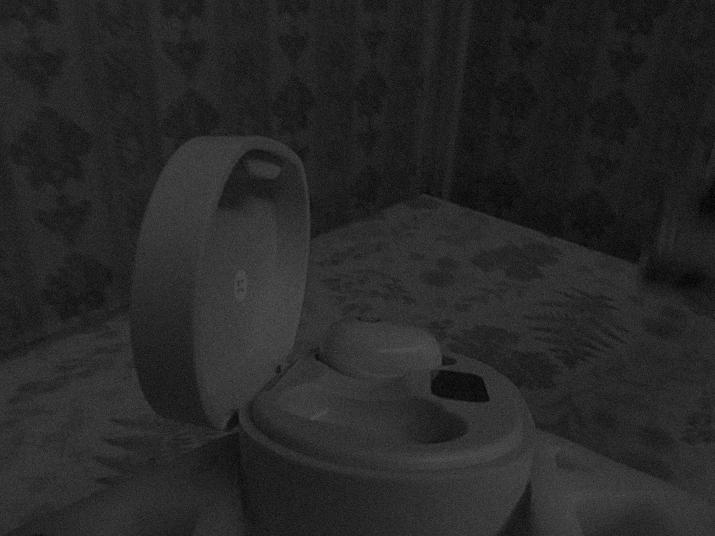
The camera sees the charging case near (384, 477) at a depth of 6.1 centimetres.
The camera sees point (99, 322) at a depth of 57.0 centimetres.
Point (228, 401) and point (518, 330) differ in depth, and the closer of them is point (228, 401).
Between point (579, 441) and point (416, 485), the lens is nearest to point (416, 485).
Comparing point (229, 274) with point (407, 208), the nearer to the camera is point (229, 274).
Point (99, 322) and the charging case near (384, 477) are 56.6 centimetres apart.
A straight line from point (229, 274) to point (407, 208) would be 77.1 centimetres long.
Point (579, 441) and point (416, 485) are 43.4 centimetres apart.
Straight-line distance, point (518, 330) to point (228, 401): 53.2 centimetres.
